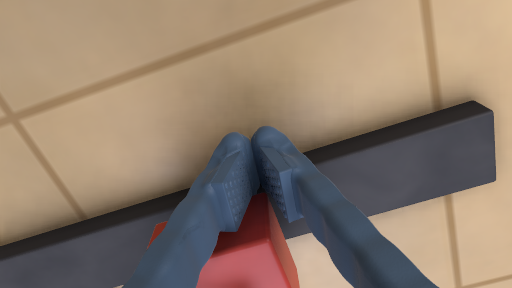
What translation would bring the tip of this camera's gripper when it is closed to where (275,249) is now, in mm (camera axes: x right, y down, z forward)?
(8, 37, -34)

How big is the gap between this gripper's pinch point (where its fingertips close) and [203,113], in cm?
3.8

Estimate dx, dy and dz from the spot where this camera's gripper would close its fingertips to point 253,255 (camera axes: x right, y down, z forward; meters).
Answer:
(-0.001, 0.039, -0.036)

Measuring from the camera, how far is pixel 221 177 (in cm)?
13.9

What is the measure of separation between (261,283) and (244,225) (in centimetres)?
2.6

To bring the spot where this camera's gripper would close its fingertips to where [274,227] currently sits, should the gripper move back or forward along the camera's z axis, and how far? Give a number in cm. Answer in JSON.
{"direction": "back", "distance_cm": 1.9}

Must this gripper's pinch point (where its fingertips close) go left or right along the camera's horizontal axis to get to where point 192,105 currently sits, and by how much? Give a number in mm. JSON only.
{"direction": "left", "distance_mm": 34}

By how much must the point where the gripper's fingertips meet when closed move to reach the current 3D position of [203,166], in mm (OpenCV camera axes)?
(-30, 7, 27)

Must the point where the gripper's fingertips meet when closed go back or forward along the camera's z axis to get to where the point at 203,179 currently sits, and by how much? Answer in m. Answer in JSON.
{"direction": "back", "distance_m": 0.034}

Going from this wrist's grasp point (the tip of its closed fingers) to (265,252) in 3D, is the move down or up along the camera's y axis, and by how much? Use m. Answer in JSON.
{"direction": "down", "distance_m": 0.038}

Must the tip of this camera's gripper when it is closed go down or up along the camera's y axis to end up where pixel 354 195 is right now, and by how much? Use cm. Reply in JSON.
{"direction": "down", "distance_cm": 2.2}

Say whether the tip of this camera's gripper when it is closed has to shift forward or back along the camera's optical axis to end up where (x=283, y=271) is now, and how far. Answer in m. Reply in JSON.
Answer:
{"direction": "back", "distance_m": 0.030}

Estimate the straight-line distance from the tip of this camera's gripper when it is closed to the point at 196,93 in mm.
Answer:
46

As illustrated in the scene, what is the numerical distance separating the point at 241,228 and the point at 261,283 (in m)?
0.025

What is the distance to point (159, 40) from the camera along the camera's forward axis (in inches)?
6.74

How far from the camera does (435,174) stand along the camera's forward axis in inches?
7.38

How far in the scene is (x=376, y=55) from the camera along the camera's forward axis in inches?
6.95

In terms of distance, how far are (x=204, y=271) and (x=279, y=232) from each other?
0.042 m

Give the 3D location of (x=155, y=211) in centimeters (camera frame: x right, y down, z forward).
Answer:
(-5.7, 3.8, 19.7)

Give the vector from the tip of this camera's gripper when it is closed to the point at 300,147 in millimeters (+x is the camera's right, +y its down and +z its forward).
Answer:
(26, -4, 22)
